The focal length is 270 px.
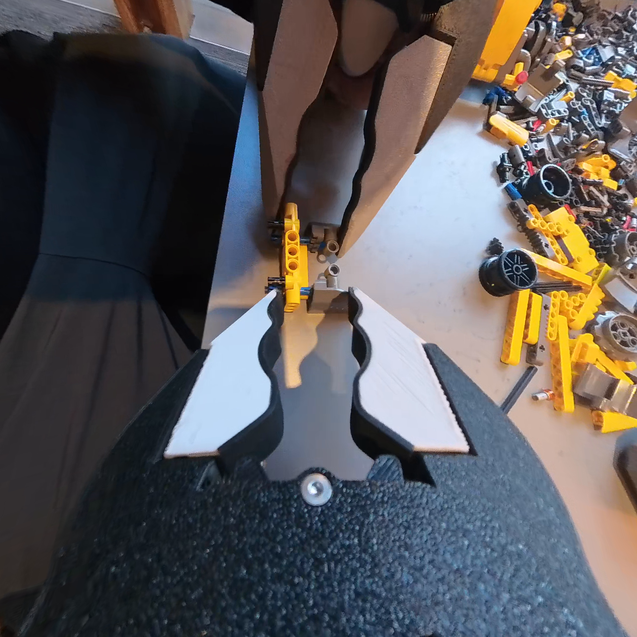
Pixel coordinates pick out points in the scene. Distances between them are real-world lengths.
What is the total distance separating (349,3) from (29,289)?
272 millimetres

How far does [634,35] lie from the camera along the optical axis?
0.979ft

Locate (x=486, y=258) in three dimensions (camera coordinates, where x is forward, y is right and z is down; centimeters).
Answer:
(20.7, 13.0, -4.6)

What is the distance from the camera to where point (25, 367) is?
0.645ft

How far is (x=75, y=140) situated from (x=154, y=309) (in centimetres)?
15.2

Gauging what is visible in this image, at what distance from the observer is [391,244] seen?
7.53 inches

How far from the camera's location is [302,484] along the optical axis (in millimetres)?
54

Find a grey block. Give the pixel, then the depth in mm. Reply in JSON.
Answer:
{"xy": [327, 296], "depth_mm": 151}

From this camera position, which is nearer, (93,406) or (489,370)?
(489,370)

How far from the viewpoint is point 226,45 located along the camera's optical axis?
3.237 ft

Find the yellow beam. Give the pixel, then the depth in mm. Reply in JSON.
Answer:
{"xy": [293, 255], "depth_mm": 147}

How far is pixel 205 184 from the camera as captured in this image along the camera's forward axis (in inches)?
11.11

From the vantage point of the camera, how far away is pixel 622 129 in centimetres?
23.5

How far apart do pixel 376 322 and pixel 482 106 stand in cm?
26.1

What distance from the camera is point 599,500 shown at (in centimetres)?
18.7

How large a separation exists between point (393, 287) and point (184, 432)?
155 millimetres

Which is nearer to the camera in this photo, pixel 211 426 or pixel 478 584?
pixel 478 584

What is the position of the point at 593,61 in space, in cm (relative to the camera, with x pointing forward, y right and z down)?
(27.7, 28.4, -26.6)

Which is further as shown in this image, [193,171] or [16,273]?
[193,171]
